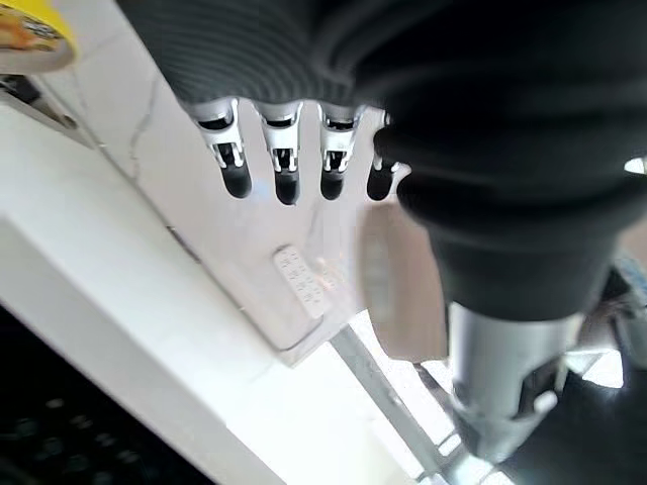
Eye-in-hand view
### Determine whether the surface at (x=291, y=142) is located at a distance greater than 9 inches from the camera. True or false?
False

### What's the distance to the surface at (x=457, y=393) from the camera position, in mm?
About 111 millimetres

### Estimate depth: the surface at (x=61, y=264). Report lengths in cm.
About 18 centimetres

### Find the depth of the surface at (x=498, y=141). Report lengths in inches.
About 2 inches

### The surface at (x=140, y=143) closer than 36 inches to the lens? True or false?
True

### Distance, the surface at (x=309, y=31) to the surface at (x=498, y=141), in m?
About 0.03 metres

